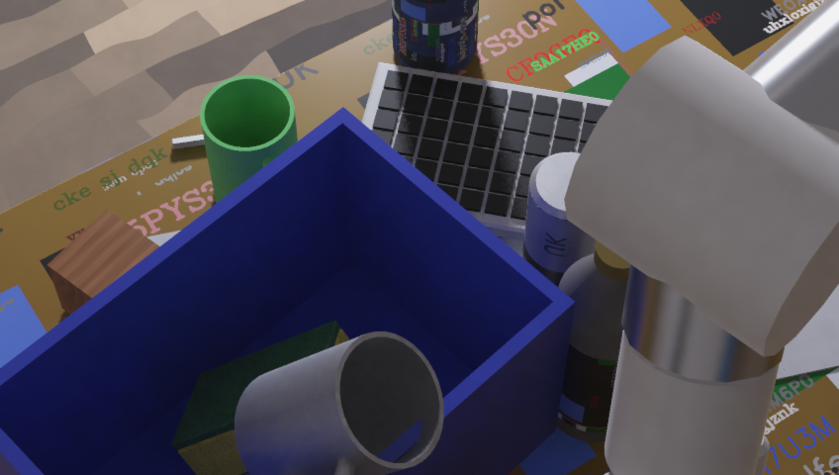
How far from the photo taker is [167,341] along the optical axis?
1082mm

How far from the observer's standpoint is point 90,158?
6.723 feet

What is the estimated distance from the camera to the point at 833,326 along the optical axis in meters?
1.184

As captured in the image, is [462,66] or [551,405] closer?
[551,405]

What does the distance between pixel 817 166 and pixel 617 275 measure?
1.104ft

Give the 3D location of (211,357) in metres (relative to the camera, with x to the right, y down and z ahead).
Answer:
(-0.140, 0.081, 1.141)

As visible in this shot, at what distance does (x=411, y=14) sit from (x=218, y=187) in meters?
0.191

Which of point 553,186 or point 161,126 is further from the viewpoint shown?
point 161,126

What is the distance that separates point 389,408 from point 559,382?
0.474 ft

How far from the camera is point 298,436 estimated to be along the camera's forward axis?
92.6 centimetres

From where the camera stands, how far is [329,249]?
1.169 metres

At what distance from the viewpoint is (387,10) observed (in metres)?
2.174

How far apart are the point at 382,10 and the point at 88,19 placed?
0.375 metres

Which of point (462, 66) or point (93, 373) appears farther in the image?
point (462, 66)

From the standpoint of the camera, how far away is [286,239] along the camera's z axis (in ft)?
3.651

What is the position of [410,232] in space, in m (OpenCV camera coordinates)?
(-0.006, -0.004, 1.094)

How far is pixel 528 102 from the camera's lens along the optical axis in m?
1.268

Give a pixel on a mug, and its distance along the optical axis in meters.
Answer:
[245, 125], 1.229 meters
